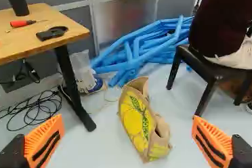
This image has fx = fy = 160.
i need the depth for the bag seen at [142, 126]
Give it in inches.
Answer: about 39.7 inches
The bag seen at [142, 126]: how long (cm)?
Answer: about 50.3 centimetres
